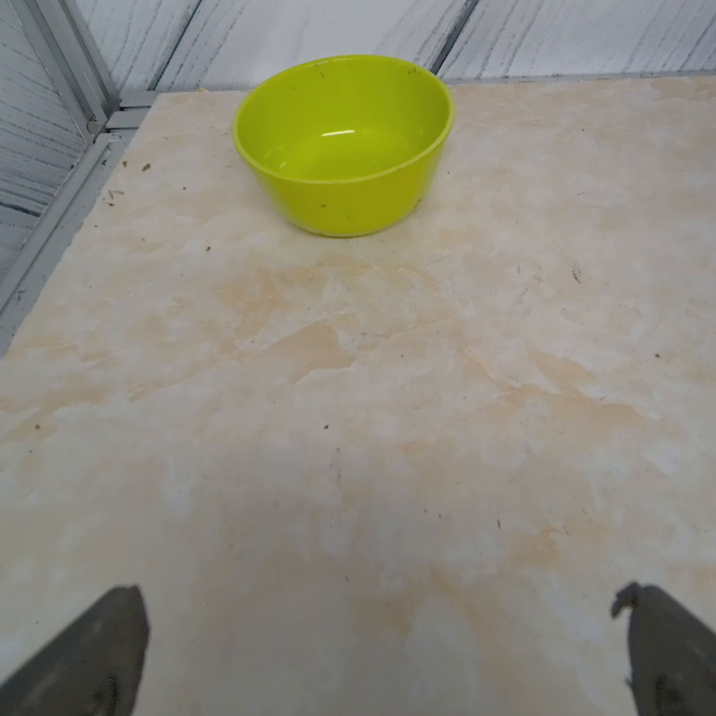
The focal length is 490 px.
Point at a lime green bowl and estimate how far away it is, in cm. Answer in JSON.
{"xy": [343, 126], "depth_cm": 31.3}
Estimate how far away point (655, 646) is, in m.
0.082
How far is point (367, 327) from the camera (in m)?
0.236
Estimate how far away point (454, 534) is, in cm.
17.9
